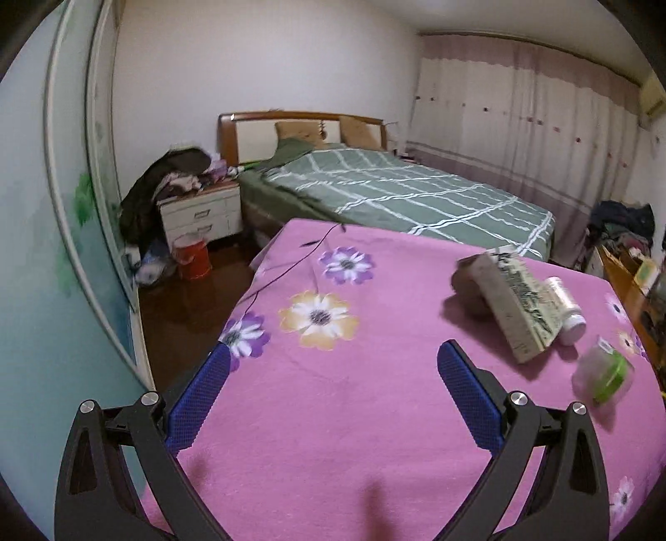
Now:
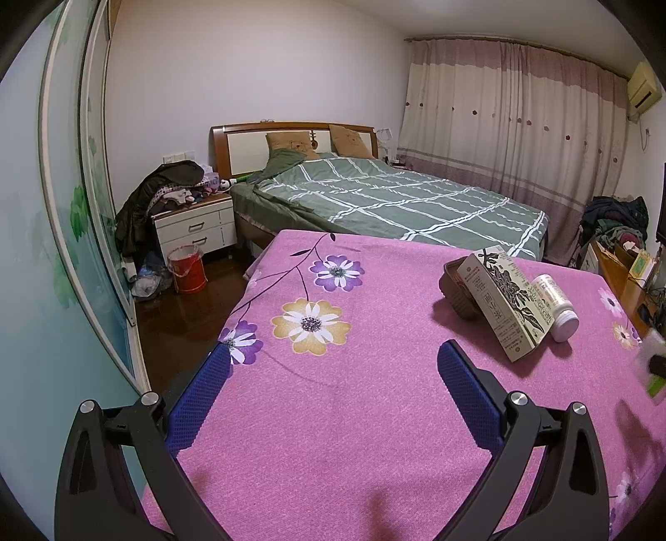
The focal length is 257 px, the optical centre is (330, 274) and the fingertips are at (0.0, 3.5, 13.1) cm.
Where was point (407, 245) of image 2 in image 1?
[416, 240]
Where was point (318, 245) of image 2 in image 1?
[328, 236]
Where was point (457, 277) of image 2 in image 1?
[469, 275]
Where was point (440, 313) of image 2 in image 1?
[450, 311]
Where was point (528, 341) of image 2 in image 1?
[537, 343]
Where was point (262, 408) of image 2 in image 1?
[268, 404]
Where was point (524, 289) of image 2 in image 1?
[534, 291]
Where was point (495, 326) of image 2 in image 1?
[505, 327]
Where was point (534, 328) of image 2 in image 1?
[544, 331]
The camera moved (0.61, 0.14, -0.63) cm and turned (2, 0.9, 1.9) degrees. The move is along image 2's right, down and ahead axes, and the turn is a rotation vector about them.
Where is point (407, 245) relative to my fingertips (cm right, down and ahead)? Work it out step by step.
Same point in image 1: (416, 240)
Lens distortion: small
With the camera's turn undone = (416, 240) rotated by (-2, -0.9, -1.9) degrees = (410, 247)
Parallax in x = 410 − 407 = 3 px, too small to triangulate
Estimated depth ≈ 35.9 cm
Right of the camera ≈ 11.1 cm
Down from the camera ≈ -4.2 cm
Offset = (right, down, depth) − fingertips = (11.1, -4.2, 35.9) − (0.0, 3.5, 13.1) = (11.1, -7.7, 22.8) cm
Between the fingers? no
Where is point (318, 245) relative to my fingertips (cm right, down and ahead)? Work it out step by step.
Same point in image 1: (328, 236)
Lens distortion: small
With the camera's turn undone = (328, 236) rotated by (-2, -0.9, -1.9) degrees = (323, 245)
Parallax in x = 323 − 318 = 5 px, too small to triangulate
Estimated depth ≈ 35.0 cm
Right of the camera = (x − centre x) × depth / focal length = (318 − 330) × 35.0 / 257 = -1.6 cm
Down from the camera = (y − centre y) × depth / focal length = (245 − 274) × 35.0 / 257 = -3.9 cm
Offset = (right, down, depth) − fingertips = (-1.6, -3.9, 35.0) − (0.0, 3.5, 13.1) = (-1.6, -7.4, 21.9) cm
Between the fingers? no
